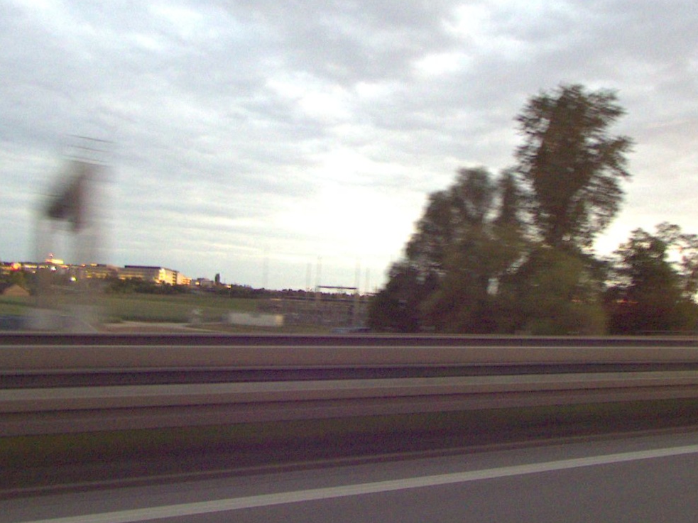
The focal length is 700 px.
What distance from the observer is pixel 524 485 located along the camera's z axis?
6.54m

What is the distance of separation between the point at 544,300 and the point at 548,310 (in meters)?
1.52

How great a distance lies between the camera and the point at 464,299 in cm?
7503

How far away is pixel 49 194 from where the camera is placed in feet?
127

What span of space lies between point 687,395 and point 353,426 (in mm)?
5695

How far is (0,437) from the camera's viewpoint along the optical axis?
554 cm

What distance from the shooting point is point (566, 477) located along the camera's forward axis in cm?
692

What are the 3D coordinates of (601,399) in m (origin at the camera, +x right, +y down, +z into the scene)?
(3.45, 1.82, 9.56)

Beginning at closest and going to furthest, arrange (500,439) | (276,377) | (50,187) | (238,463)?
(238,463) < (500,439) < (276,377) < (50,187)

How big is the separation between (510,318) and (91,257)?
51824mm

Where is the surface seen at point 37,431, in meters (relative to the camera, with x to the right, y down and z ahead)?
(-2.61, 1.37, 5.65)

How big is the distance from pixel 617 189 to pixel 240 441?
73983 millimetres

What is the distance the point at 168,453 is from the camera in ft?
22.2

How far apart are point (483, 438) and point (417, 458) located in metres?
1.30

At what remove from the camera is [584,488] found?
6.41 m

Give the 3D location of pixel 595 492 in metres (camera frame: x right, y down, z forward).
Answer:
(2.22, 2.01, 6.24)

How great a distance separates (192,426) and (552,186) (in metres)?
72.6

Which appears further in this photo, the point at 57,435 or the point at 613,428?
the point at 613,428

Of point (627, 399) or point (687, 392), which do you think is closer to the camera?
point (627, 399)

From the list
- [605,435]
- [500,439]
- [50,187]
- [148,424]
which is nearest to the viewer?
[148,424]

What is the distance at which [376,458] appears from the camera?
7.24m

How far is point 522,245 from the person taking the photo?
239ft

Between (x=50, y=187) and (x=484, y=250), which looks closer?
(x=50, y=187)
